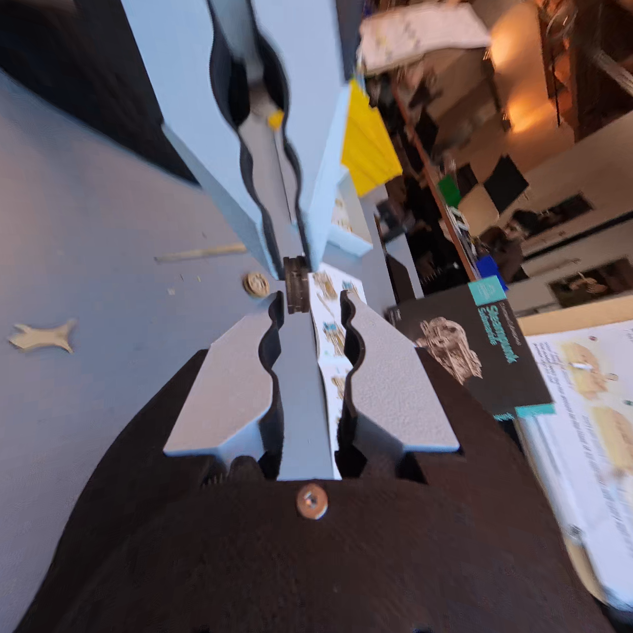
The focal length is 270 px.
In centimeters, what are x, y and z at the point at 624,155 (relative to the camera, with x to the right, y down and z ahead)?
(412.3, -215.3, 355.0)

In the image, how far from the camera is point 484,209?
1.922m

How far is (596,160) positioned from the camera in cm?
375.4

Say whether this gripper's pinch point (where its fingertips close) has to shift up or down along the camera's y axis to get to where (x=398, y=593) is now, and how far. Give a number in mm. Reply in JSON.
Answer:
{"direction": "down", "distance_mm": 55}

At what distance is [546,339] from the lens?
39.2 centimetres

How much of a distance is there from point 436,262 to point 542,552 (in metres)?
2.295

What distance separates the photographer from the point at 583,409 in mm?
347

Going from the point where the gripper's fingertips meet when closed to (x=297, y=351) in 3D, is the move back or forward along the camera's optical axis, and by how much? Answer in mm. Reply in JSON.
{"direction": "forward", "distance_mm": 138}

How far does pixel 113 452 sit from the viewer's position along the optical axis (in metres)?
0.062

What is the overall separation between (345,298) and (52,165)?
232 millimetres

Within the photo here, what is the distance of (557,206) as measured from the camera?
3.936m

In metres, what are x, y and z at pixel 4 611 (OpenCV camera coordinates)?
(-0.130, 0.123, 0.111)

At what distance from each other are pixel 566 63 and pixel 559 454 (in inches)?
296.22

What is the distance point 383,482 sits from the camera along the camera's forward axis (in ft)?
0.174

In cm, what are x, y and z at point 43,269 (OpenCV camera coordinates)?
(-16.7, -2.8, 16.2)

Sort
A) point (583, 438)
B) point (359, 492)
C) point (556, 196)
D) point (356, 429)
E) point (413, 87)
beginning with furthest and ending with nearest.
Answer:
point (556, 196) → point (413, 87) → point (583, 438) → point (356, 429) → point (359, 492)

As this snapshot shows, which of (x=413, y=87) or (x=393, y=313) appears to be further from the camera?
(x=413, y=87)

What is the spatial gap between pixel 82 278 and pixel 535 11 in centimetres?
805.9

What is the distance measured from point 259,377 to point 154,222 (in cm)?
21.3

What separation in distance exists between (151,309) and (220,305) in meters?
0.057

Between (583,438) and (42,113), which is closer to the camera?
(42,113)

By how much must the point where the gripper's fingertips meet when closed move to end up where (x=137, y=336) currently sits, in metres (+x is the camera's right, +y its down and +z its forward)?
(-0.123, 0.027, 0.031)

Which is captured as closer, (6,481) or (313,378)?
(6,481)

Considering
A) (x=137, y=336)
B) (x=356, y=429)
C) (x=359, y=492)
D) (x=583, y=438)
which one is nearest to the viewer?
(x=359, y=492)

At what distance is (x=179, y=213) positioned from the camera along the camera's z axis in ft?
0.814

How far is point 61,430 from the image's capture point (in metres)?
0.142

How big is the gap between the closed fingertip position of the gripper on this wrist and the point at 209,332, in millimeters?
117
